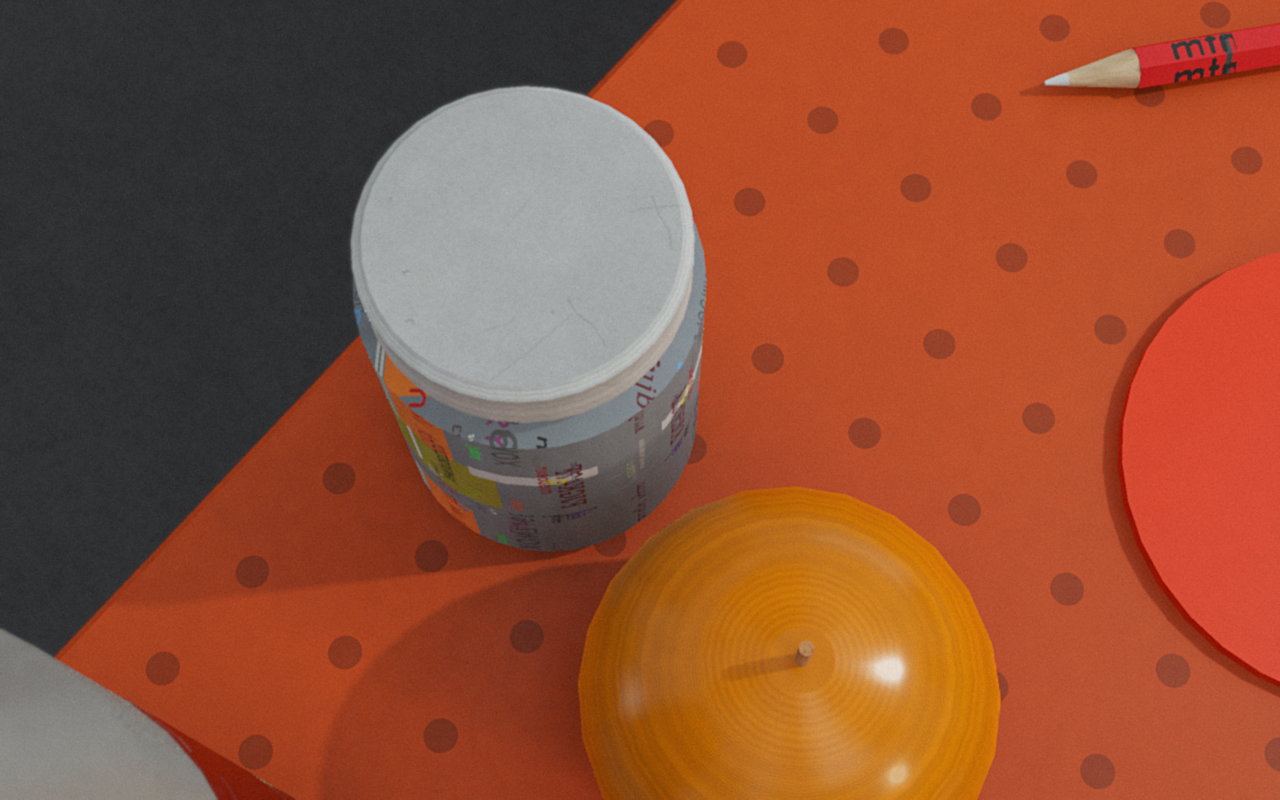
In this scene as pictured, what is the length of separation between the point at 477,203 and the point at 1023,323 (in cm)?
15.1

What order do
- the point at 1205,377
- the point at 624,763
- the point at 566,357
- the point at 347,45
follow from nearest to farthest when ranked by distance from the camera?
the point at 566,357 → the point at 624,763 → the point at 1205,377 → the point at 347,45

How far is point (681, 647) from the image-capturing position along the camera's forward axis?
312 mm

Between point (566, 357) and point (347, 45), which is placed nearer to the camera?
point (566, 357)

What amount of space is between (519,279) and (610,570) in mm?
104

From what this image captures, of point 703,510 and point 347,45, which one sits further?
point 347,45

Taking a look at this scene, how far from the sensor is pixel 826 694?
0.305 meters

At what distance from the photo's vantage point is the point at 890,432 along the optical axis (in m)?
0.396

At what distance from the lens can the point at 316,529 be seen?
39.0 cm

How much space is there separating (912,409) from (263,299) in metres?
0.988

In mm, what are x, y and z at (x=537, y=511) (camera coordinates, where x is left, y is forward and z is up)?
(20, 351, -22)

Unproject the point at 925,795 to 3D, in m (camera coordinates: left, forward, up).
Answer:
(-0.049, 0.311, -0.068)

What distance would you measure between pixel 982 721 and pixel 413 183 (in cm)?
13.8

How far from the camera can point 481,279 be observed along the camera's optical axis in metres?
0.301

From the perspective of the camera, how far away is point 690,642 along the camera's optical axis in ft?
1.021

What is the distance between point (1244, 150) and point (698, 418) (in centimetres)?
14.3

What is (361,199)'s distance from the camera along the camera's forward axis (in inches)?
12.11

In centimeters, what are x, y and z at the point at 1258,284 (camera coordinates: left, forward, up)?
(-13.8, 40.2, 2.6)

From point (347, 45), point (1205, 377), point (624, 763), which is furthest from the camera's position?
point (347, 45)

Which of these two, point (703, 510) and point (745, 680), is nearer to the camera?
point (745, 680)

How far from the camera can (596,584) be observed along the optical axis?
1.264ft

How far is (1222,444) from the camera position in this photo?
390mm

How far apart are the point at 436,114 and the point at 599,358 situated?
54 mm
